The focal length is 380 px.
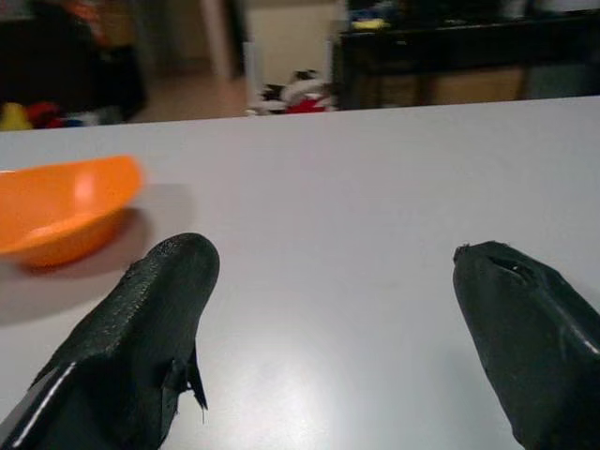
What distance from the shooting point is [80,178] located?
414mm

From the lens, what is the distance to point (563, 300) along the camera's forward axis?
68 mm

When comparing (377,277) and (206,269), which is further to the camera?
(377,277)

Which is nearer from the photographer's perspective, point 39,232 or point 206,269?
point 206,269

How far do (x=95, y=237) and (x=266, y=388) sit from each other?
215mm

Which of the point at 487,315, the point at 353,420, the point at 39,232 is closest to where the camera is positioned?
the point at 487,315

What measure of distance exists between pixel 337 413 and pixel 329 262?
13.5 centimetres

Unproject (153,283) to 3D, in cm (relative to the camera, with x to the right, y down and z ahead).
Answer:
(-2.8, 1.1, 7.1)

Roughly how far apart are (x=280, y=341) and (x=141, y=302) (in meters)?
0.201

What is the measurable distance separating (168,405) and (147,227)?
35.0 cm

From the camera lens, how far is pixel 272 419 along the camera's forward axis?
21.2 centimetres

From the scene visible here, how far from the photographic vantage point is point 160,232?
15.02 inches

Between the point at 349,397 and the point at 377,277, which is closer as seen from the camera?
the point at 349,397

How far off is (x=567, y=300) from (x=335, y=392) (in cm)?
17.8

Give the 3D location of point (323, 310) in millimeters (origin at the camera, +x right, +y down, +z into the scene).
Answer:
(14, 62, 278)

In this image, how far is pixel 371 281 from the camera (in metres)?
0.300

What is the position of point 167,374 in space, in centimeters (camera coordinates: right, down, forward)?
(-2.5, 2.7, 7.0)

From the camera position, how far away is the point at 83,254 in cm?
34.8

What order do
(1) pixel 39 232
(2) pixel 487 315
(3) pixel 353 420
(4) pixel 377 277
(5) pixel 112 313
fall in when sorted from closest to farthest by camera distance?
(5) pixel 112 313 → (2) pixel 487 315 → (3) pixel 353 420 → (4) pixel 377 277 → (1) pixel 39 232

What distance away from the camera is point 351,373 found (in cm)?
23.2

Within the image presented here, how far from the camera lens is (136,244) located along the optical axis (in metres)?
0.368

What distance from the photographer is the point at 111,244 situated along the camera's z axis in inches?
14.55
